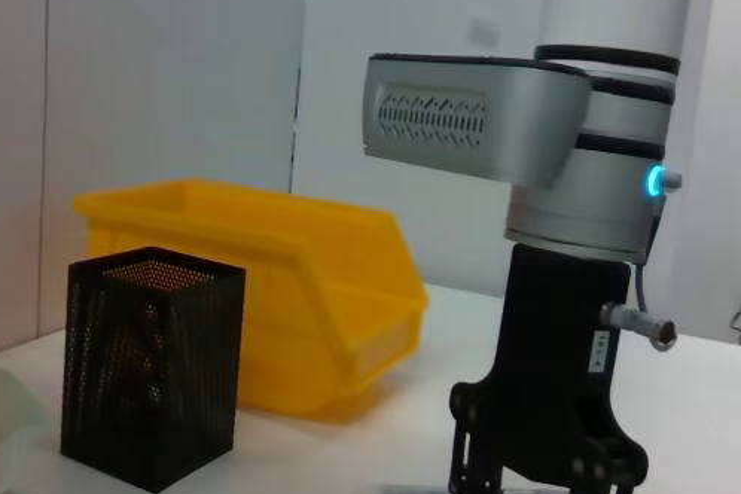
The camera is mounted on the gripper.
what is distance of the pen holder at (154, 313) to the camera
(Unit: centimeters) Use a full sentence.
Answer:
In this image, the depth of the pen holder at (154, 313) is roughly 46.2 centimeters.
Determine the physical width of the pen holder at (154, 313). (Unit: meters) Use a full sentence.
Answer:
The width across the pen holder at (154, 313) works out to 0.096 meters.
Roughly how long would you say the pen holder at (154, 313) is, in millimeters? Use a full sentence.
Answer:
At full length, the pen holder at (154, 313) measures close to 140 millimeters.
